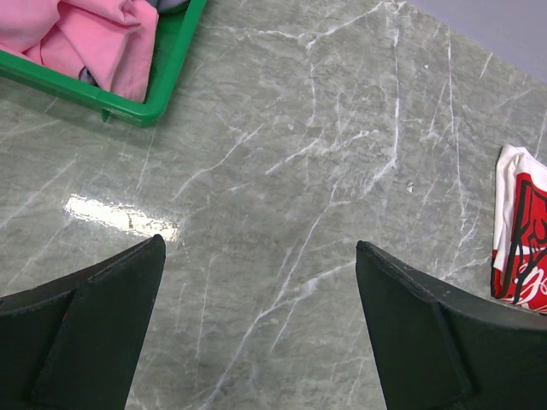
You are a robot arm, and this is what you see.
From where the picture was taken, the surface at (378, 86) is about 44.6 centimetres away.
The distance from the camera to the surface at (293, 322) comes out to 34.8 centimetres.
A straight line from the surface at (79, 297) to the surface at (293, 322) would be 28.8 centimetres long.
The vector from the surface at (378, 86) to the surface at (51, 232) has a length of 41.3 centimetres.
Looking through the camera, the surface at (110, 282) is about 10.1 centimetres away.
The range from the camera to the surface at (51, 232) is 28.8 centimetres.
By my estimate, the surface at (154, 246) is 13.7 centimetres from the camera.
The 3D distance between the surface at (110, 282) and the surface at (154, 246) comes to 3.7 centimetres.
